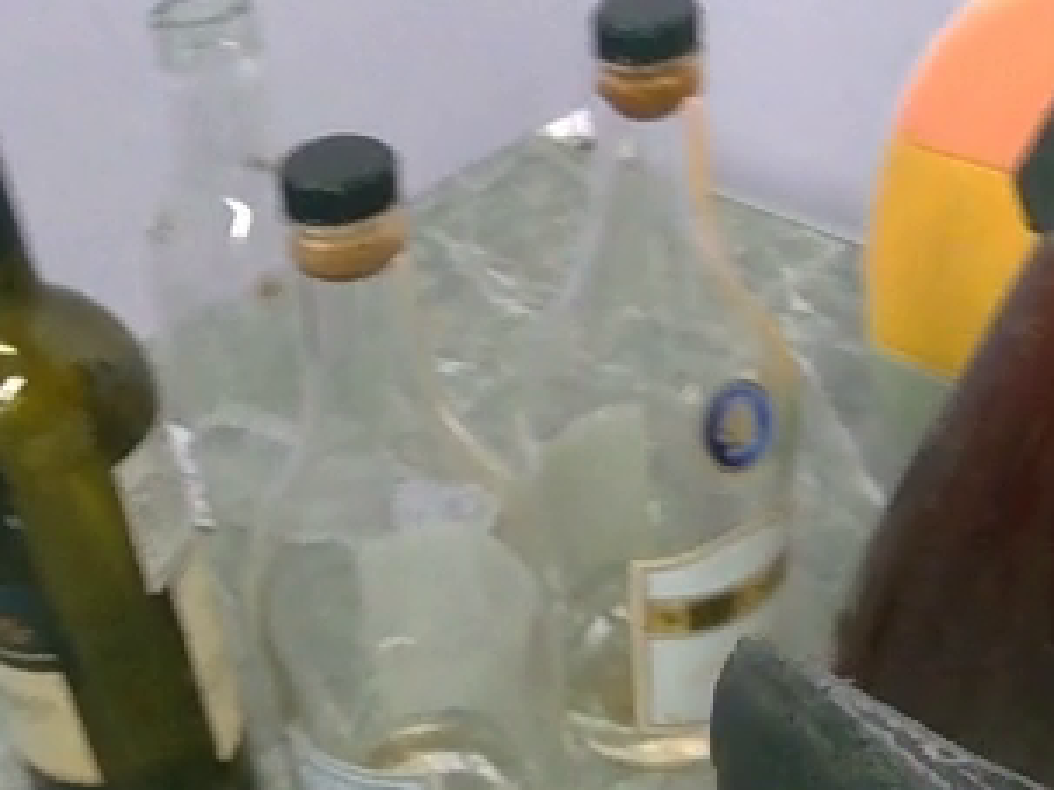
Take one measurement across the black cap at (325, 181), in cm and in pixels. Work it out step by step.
True size ~ 2.6 cm
Opposite edges: (284, 187), (394, 171)
Size in pixels = sqrt((394 - 284)**2 + (187 - 171)**2) = 111 px
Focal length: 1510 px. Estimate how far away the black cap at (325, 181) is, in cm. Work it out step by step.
Depth = focal length * true size / size in pixels = 1510 * 2.6 / 111 = 35.4 cm
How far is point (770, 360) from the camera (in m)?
0.44
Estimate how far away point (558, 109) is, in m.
0.92
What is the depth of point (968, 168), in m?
0.47
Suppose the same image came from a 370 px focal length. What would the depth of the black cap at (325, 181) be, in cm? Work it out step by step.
Depth = focal length * true size / size in pixels = 370 * 2.6 / 111 = 8.7 cm
